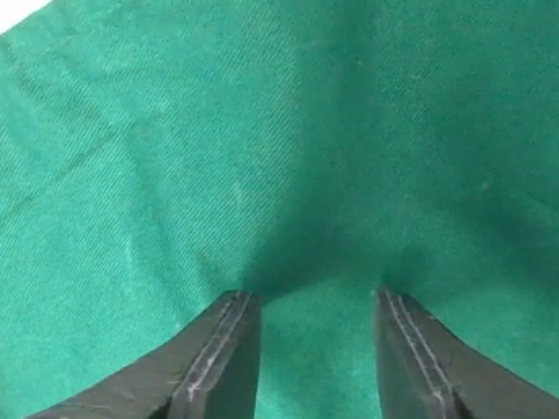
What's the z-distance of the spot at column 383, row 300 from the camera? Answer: around 0.144m
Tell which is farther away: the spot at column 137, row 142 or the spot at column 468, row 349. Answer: the spot at column 137, row 142
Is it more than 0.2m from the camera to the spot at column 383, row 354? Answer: no
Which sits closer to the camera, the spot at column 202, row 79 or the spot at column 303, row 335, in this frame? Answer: the spot at column 202, row 79
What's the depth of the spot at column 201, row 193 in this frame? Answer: around 0.147m
